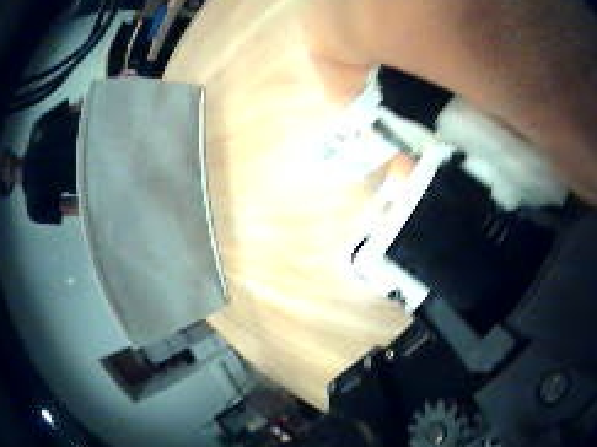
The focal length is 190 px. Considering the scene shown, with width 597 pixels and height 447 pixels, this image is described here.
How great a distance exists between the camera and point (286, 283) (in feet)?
0.536

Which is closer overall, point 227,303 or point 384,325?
point 384,325

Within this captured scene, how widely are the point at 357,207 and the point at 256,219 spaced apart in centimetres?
10.0

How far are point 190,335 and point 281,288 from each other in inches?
120.38

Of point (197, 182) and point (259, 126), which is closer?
point (259, 126)

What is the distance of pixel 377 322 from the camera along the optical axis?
10.9 cm

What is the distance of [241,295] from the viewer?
0.238 meters

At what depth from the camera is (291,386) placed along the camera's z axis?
23.3 centimetres

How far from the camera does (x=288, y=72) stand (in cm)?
11.1

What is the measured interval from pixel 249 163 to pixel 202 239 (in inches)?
5.30

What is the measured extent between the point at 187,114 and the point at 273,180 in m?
0.169

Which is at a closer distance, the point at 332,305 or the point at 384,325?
the point at 384,325

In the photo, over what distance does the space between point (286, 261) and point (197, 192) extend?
0.155 meters

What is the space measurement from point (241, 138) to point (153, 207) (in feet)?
0.427

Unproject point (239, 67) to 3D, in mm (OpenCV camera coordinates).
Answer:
(-64, -154, 148)

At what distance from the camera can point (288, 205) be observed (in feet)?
0.455

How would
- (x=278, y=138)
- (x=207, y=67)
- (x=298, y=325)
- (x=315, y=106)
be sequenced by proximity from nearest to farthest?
(x=315, y=106) < (x=278, y=138) < (x=298, y=325) < (x=207, y=67)

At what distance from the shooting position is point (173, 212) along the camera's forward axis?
204 mm

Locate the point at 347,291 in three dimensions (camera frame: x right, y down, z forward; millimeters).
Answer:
(32, 46, 120)

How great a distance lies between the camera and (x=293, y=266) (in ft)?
0.494

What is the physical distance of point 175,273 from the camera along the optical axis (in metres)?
0.210

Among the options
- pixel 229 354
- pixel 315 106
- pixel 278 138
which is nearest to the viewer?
pixel 315 106

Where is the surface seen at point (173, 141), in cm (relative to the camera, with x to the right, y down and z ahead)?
(-15.2, -9.5, 19.0)
